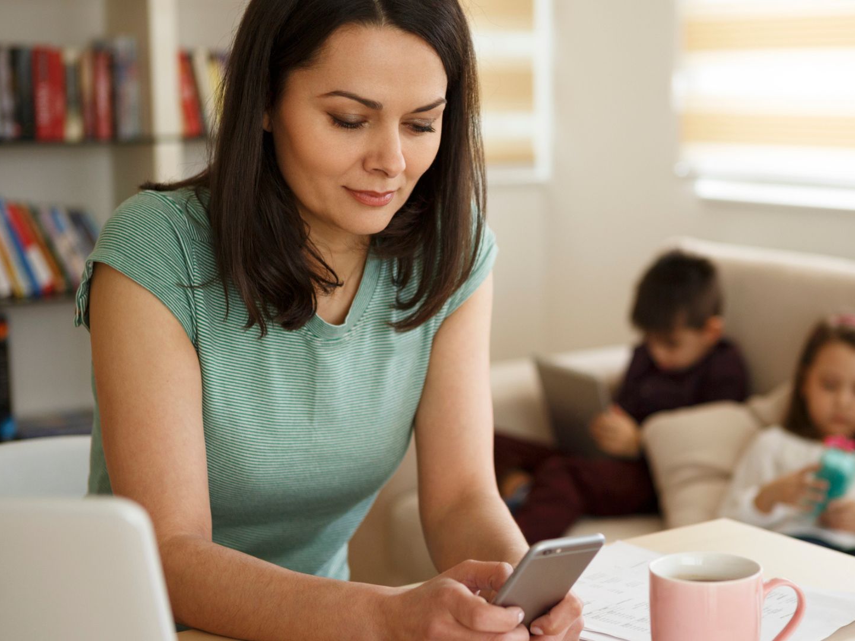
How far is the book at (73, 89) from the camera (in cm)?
298.6
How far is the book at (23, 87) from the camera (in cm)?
290.2
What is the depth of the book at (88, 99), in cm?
300.2
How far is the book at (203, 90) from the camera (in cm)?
318.0
